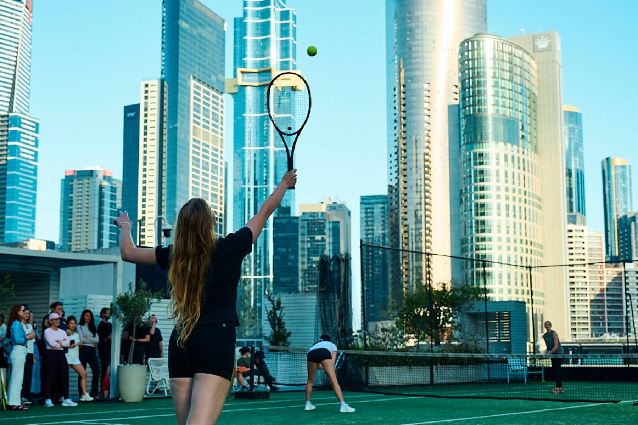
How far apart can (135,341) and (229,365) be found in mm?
12948

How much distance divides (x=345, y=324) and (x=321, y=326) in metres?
0.73

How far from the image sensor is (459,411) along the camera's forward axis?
1280 centimetres

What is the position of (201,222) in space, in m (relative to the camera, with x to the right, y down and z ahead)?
(-0.59, 0.05, 3.99)

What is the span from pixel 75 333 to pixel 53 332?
3.45 ft

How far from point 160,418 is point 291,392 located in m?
8.15

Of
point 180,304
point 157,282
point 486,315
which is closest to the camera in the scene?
point 180,304

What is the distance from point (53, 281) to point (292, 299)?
11.3 meters

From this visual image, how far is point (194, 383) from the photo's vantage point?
12.5 feet

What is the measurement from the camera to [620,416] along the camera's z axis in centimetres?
1179

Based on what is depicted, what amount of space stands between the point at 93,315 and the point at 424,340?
3028 cm

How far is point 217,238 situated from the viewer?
408cm

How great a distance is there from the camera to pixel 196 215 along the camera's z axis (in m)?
4.00

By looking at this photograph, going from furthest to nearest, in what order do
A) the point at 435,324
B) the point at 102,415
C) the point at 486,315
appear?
the point at 435,324 → the point at 486,315 → the point at 102,415

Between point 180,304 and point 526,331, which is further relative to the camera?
point 526,331

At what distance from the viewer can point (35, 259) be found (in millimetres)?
16625

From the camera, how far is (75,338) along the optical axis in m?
14.6

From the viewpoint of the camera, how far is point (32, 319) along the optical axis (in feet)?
46.6

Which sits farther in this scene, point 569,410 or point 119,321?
point 119,321

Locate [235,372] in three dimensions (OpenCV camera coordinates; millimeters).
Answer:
(-1912, 3689, 18172)

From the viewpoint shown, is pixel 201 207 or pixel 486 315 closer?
pixel 201 207

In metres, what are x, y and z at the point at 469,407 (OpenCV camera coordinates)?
(2.62, 3.40, 13.78)

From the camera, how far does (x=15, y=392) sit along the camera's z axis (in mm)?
13281
